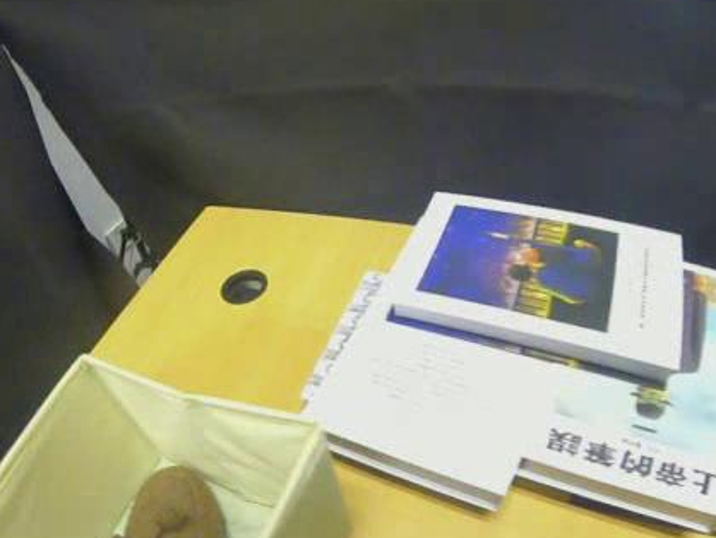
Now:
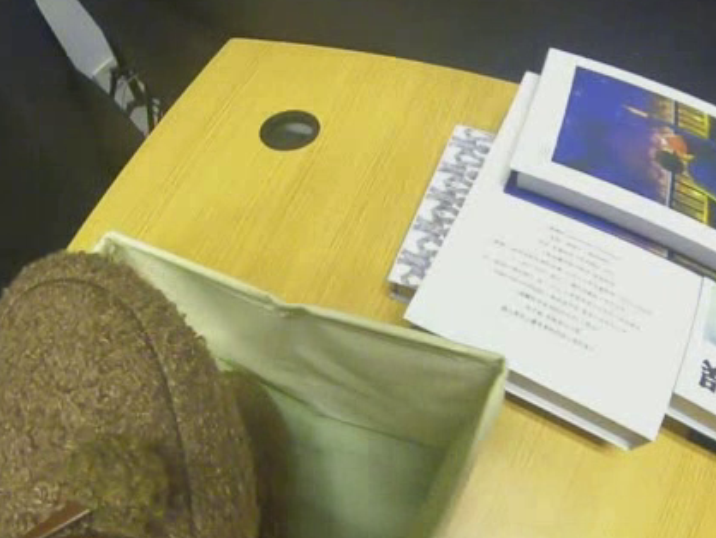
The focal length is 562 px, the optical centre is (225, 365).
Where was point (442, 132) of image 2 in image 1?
[357, 279]
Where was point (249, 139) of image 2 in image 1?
[212, 296]
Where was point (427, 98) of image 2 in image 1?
[352, 250]
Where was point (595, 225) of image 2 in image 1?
[457, 336]
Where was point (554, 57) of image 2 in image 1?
[437, 200]
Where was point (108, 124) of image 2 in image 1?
[112, 280]
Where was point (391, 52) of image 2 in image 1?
[332, 213]
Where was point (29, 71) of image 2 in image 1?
[47, 229]
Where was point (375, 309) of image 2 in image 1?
hidden
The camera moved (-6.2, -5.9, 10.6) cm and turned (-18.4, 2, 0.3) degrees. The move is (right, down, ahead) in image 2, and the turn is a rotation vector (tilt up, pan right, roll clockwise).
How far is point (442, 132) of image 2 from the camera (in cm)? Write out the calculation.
Match in image 1: (357, 279)
Lens distortion: too large to triangulate
Depth by eye: about 42.9 cm
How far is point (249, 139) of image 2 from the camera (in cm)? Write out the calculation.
Match in image 1: (212, 296)
Lens distortion: too large to triangulate
Depth by eye: about 49.6 cm
